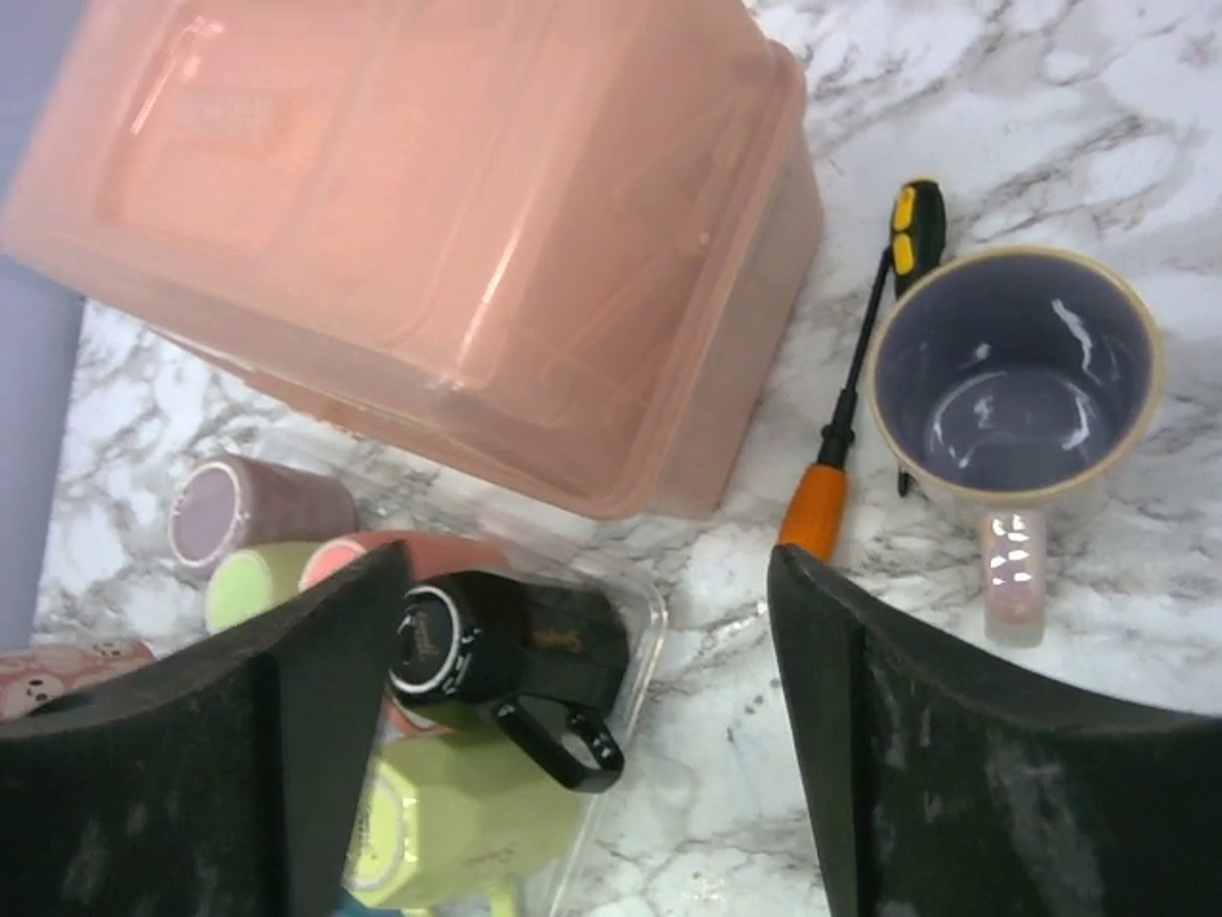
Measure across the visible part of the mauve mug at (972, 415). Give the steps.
True size ≈ 8.0 cm
Edges: (868, 363), (1102, 480)
Size in the image = sqrt((1102 - 868)^2 + (480 - 363)^2) = 262 px
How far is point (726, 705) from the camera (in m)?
0.378
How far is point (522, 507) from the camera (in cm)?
46.7
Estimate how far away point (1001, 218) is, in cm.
36.4
